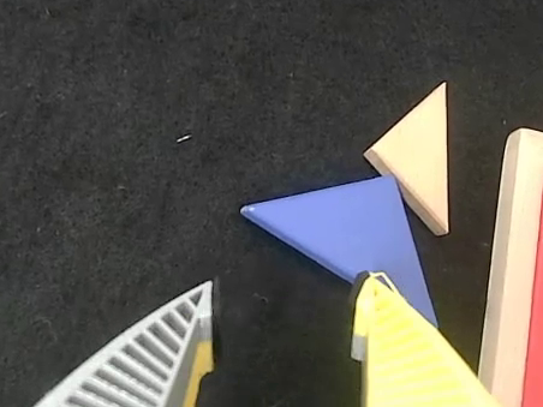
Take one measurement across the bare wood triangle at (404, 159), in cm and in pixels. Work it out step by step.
Real size ≈ 2.5 cm
Opposite edges: (367, 160), (447, 159)
Size in pixels = sqrt((447 - 367)^2 + (160 - 159)^2) = 80 px
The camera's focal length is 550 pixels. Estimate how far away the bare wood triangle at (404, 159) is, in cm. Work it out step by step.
Distance from the camera = focal length * real size / size in pixels = 550 * 2.5 / 80 = 17.2 cm
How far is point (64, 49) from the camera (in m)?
0.166
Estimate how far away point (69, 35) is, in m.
0.167
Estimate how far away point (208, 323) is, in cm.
11.9
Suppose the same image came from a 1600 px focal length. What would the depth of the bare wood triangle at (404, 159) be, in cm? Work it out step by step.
Distance from the camera = focal length * real size / size in pixels = 1600 * 2.5 / 80 = 50.0 cm
